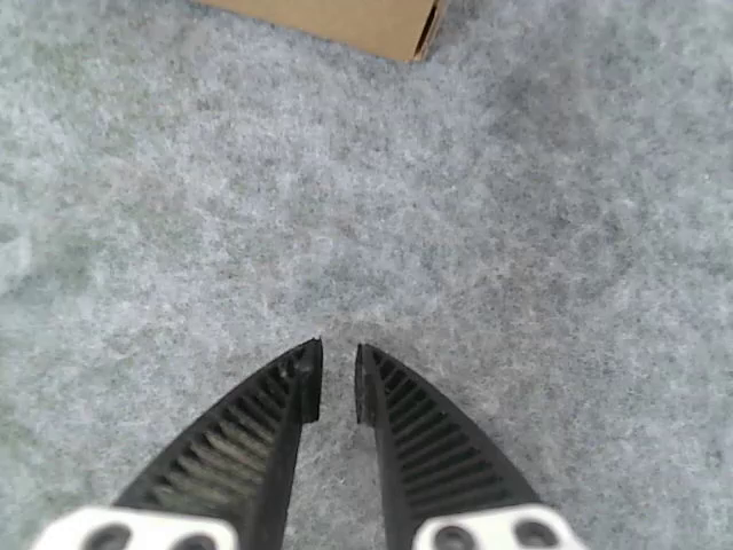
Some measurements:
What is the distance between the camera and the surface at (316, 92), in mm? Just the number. 144
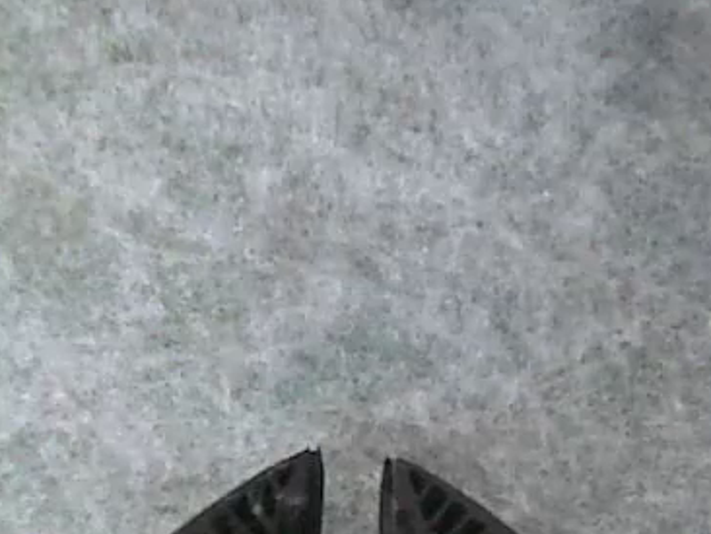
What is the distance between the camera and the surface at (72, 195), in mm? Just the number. 143
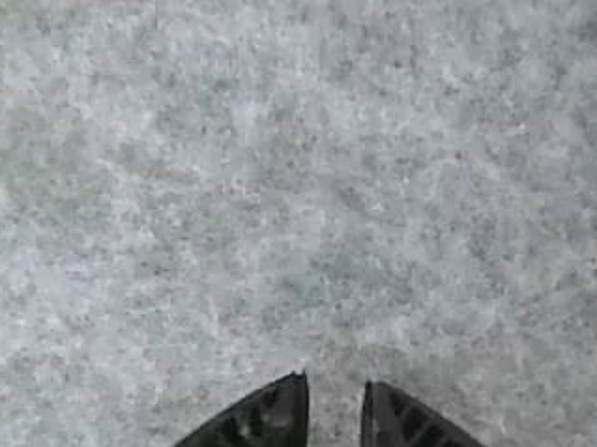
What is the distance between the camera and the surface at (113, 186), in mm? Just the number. 143
